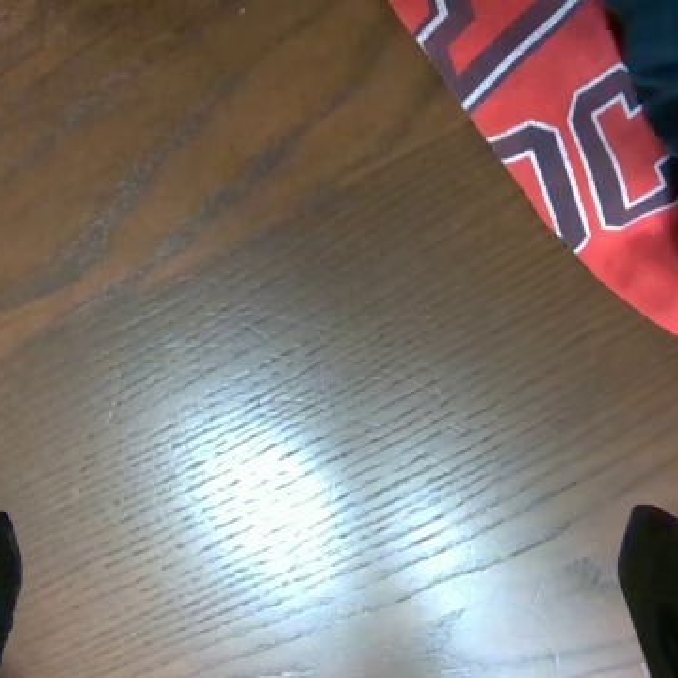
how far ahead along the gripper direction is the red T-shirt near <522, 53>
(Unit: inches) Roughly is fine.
5 inches.
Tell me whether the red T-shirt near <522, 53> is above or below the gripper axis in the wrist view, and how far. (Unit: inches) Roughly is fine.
Up 3 inches.
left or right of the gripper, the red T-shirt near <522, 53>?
Right.
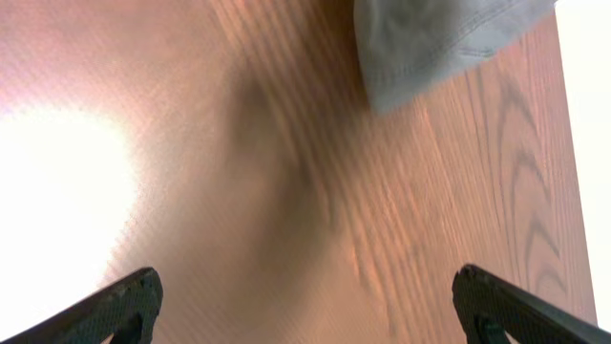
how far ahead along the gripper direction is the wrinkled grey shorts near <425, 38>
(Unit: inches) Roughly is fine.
8 inches.
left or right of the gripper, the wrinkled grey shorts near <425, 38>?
Right.
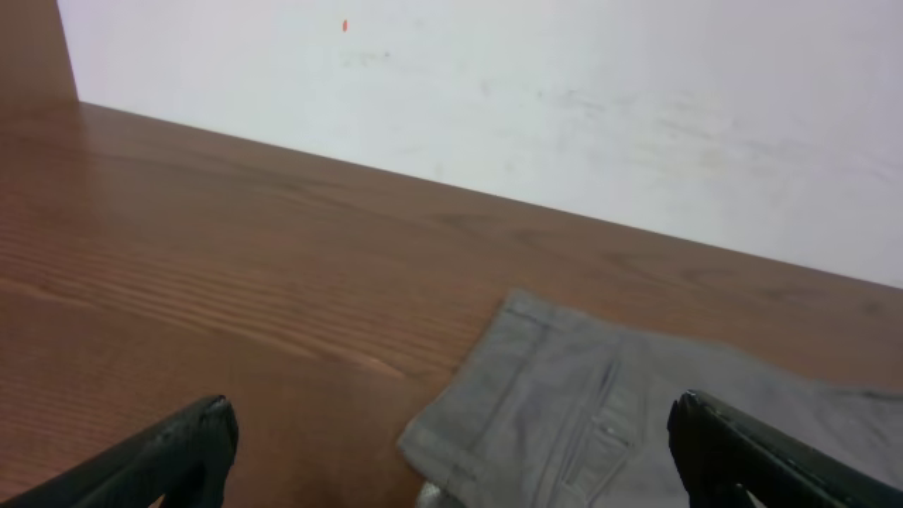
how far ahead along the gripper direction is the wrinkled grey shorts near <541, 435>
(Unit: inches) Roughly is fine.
6 inches.
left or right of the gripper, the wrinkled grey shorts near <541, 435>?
Right.
